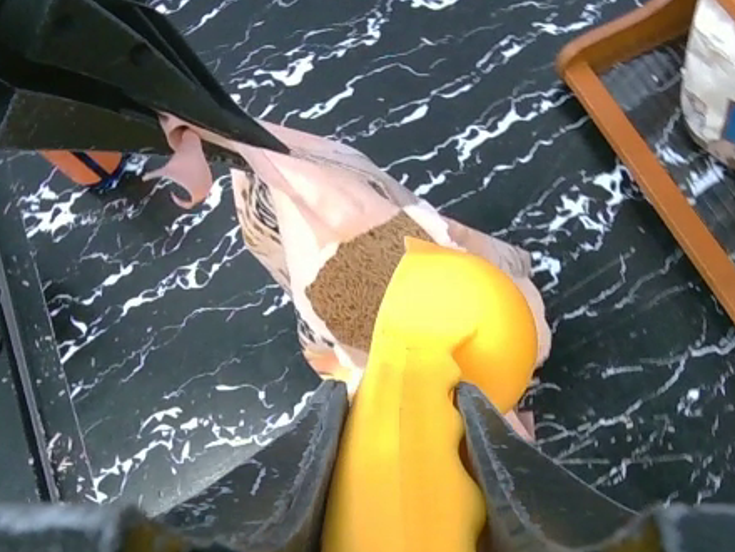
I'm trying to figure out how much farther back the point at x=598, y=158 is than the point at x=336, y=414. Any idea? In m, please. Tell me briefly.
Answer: 0.388 m, approximately.
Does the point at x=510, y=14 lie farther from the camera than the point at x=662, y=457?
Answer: yes
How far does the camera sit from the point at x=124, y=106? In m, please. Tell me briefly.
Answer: The point at x=124, y=106 sits about 0.238 m away.
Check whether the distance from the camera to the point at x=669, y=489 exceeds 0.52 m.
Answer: no
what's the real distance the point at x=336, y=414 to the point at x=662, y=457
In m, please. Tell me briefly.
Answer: They're about 0.363 m apart.
